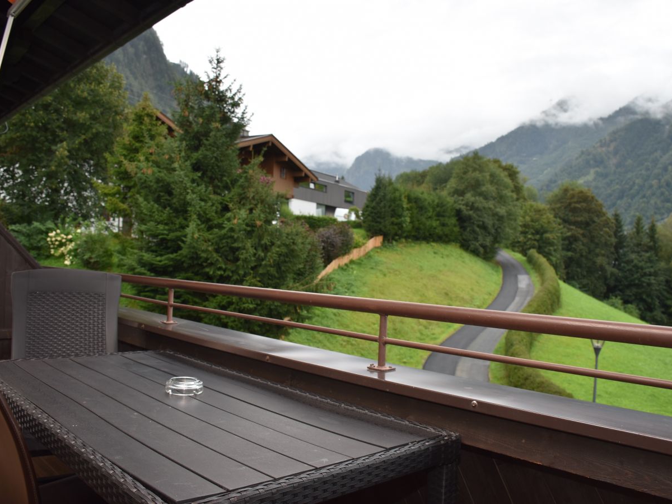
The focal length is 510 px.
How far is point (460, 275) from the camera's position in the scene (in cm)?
2639

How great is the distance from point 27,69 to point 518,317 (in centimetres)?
365

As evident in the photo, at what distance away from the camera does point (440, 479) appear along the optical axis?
1.44 m

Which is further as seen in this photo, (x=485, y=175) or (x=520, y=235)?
(x=520, y=235)

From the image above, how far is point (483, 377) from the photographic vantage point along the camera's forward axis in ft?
49.4

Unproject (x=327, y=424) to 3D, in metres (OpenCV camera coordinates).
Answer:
(-0.02, 0.50, 1.48)

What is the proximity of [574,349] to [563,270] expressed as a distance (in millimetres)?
24431

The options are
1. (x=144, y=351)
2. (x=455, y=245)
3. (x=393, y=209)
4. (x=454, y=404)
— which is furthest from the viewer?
(x=455, y=245)

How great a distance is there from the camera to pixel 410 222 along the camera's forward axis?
89.8 feet

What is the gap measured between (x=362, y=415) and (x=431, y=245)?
2763 cm

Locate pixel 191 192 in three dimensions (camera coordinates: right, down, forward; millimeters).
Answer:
(-2442, -1011, 8703)

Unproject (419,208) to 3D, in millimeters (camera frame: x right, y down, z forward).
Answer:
(4650, -2425, 28494)

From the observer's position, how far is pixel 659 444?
4.06 ft

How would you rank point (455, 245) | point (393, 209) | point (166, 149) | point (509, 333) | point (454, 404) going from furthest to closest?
point (455, 245)
point (393, 209)
point (509, 333)
point (166, 149)
point (454, 404)

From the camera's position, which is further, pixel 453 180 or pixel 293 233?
pixel 453 180

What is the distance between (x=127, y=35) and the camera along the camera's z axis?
2.77 metres

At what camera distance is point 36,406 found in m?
1.62

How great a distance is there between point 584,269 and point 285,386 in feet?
156

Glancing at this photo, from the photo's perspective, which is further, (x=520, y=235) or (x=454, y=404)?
(x=520, y=235)

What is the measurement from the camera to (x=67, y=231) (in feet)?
50.6

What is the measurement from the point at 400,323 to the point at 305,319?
910cm

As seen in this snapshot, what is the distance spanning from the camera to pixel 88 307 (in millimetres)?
2856

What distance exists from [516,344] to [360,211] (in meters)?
12.9
